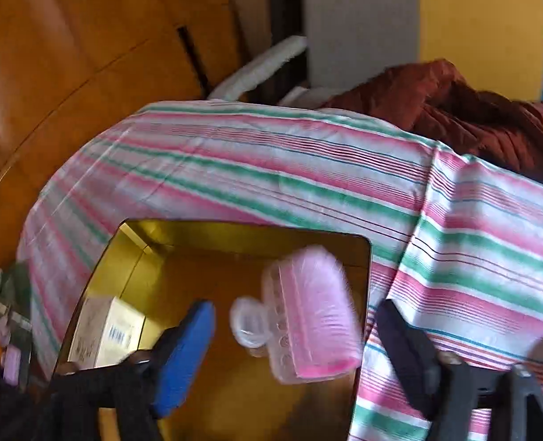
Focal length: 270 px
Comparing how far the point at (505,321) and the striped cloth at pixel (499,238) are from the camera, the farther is the striped cloth at pixel (499,238).
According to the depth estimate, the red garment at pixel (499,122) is 0.29 m from the camera.
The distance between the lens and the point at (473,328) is 0.16 m.
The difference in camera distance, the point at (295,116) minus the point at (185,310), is 0.15 m.
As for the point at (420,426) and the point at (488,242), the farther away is the point at (488,242).
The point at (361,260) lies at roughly 0.20 m from the camera.
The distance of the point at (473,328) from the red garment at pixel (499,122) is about 0.34 m.
